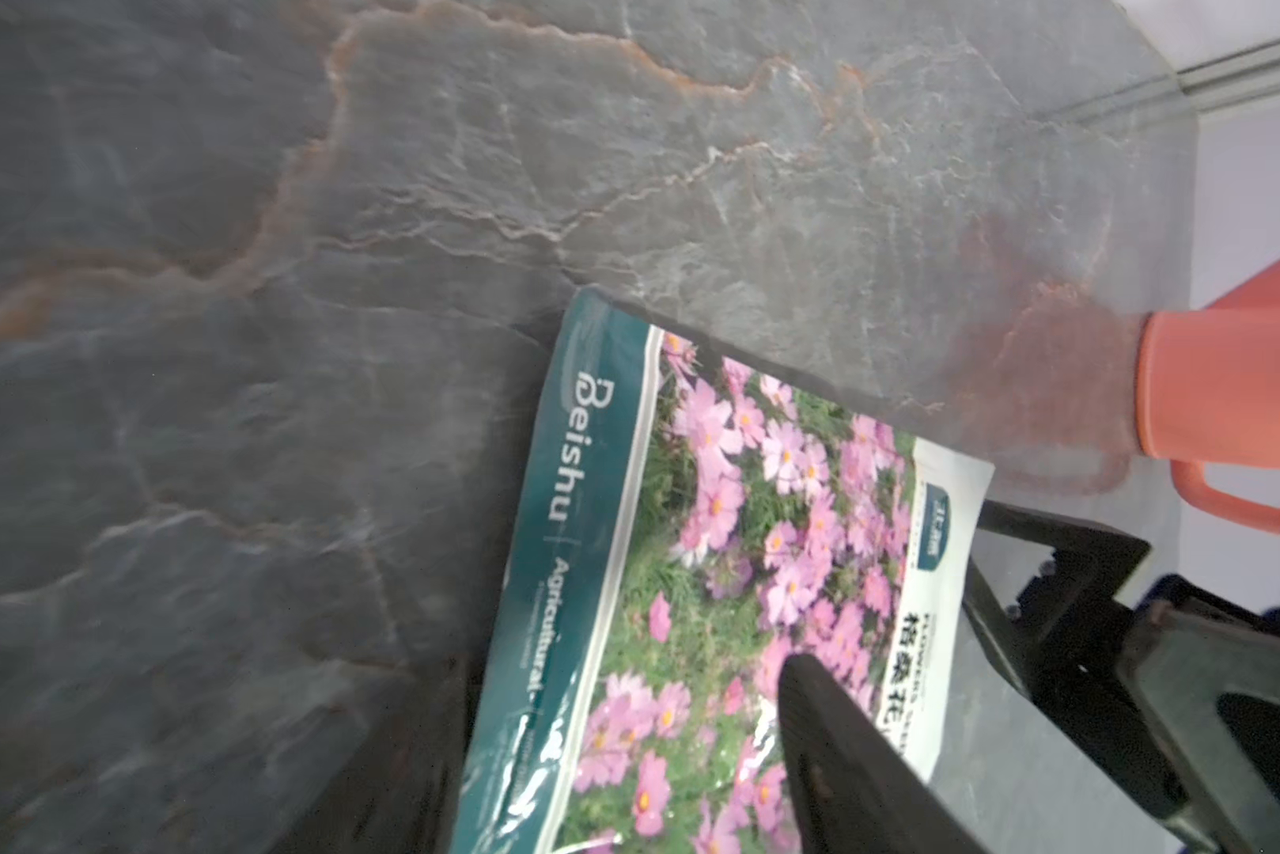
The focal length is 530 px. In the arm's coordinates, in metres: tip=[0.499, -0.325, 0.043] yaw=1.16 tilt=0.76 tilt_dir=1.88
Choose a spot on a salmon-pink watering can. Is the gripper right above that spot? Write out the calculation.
Salmon-pink watering can: pixel (1237, 361)
Going straight down, the gripper lands at: (594, 671)
Gap right in the image ≈ 0.424 m
Gap up in the image ≈ 0.063 m
Image right, in the arm's axes = (cos(yaw), sin(yaw)) = (cos(1.16), sin(1.16)) = (0.399, 0.917)
Image up, in the arm's axes = (-sin(yaw), cos(yaw)) = (-0.917, 0.399)
Move = gap right × image right + gap up × image up = 0.424 × (0.399, 0.917) + 0.063 × (-0.917, 0.399) = (0.111, 0.414) m
New position = tip + move = (0.499, -0.325) + (0.111, 0.414) = (0.610, 0.089) m
Length of the move = √(0.111² + 0.414²) = 0.429 m
Lined up (within 0.02 m)? 0.429 ≥ 0.02, so no
